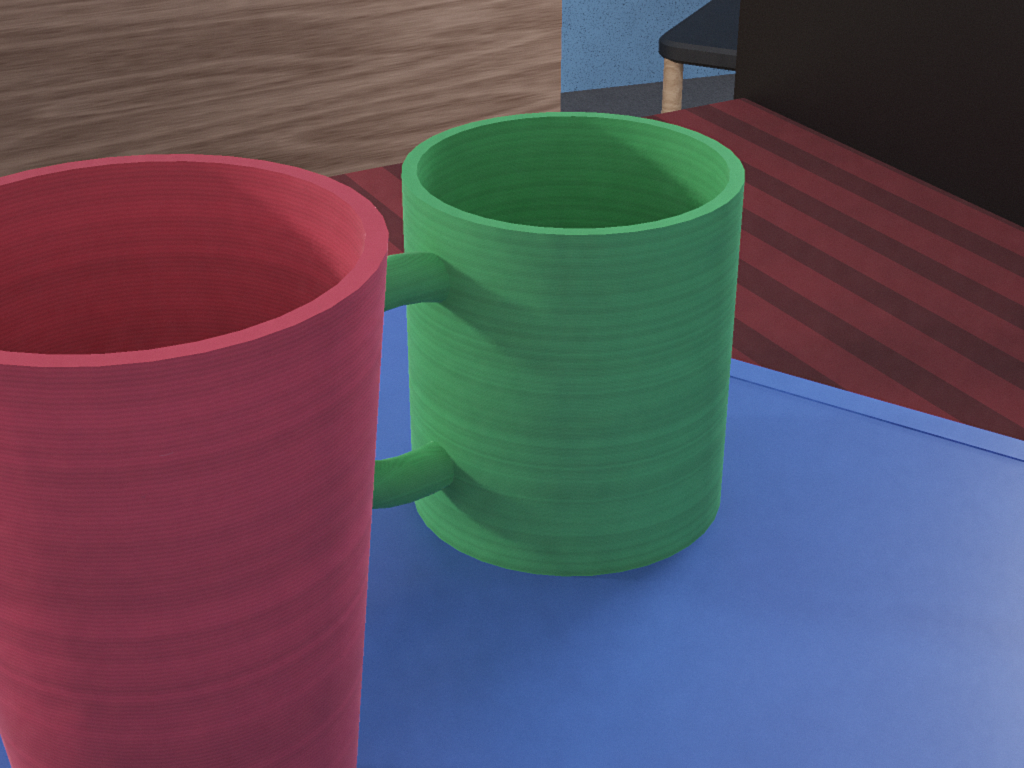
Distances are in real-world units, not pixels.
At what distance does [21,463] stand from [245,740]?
0.053m

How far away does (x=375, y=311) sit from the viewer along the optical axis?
0.657 ft

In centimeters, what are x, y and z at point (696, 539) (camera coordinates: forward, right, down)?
(33.6, 4.0, 3.3)

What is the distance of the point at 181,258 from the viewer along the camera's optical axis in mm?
236

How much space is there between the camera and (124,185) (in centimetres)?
23.1

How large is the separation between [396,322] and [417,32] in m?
0.891

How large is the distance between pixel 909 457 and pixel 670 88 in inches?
76.15

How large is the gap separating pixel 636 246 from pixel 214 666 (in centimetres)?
12.4

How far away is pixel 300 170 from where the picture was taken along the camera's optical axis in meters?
0.227

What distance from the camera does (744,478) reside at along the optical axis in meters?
0.358

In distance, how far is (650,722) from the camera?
0.933 ft

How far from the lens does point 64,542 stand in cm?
18.8

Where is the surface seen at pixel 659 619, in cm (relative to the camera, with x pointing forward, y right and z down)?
(31.1, 2.9, 4.7)

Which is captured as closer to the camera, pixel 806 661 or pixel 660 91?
pixel 806 661

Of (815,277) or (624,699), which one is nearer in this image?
(624,699)

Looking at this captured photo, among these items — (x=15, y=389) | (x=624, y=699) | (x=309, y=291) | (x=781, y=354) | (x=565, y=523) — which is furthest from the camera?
(x=781, y=354)

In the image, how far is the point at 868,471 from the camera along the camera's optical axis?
360mm
